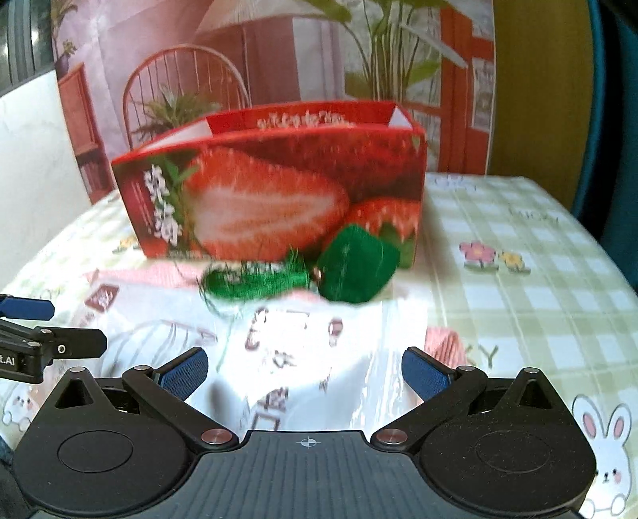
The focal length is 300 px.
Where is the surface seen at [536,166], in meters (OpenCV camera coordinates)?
(0.491, -0.241, 0.462)

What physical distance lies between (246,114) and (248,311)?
351 mm

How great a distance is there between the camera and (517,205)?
359mm

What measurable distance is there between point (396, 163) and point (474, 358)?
0.503ft

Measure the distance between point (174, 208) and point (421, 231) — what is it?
266 millimetres

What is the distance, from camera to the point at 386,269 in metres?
0.212

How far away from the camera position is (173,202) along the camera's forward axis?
0.268 m

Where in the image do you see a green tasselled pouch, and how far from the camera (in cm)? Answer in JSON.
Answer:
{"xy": [355, 272], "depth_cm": 20.6}

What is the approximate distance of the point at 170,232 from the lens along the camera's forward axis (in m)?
0.293

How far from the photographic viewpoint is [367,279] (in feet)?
0.689

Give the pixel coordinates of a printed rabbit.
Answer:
[606,451]

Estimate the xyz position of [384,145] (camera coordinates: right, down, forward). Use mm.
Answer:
(57, -98, 199)

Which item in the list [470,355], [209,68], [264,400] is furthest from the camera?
[209,68]

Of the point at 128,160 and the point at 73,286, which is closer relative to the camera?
the point at 128,160

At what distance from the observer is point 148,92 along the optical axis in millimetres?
578

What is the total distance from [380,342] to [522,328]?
13.3 centimetres

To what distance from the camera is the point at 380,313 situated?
184 mm

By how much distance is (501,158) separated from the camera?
47.8cm
